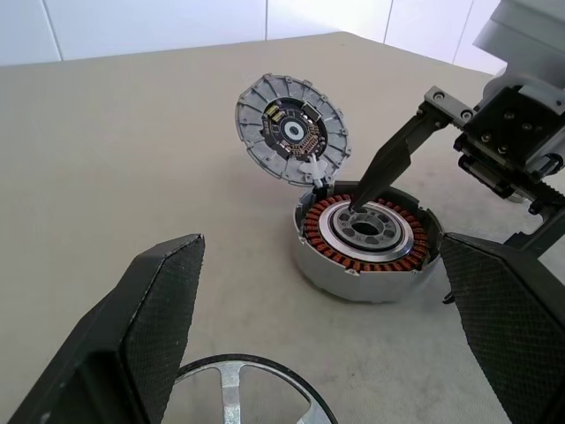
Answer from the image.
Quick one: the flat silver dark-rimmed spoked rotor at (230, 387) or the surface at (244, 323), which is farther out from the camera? The surface at (244, 323).
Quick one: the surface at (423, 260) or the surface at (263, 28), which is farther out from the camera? The surface at (263, 28).
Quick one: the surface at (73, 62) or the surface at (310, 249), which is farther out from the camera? The surface at (73, 62).
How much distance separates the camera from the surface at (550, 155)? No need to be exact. 17 cm.
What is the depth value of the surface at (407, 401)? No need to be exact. 17 cm.
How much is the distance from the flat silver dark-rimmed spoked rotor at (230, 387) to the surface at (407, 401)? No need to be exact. 10 cm.
